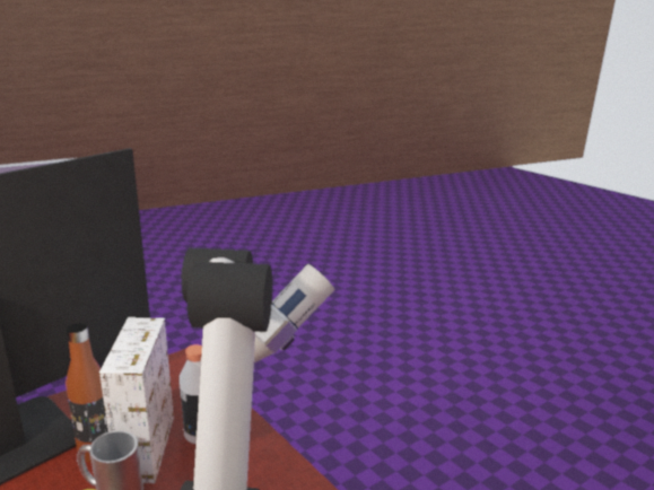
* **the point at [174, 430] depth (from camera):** 988 mm
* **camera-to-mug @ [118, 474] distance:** 773 mm
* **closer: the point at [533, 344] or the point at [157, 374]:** the point at [157, 374]
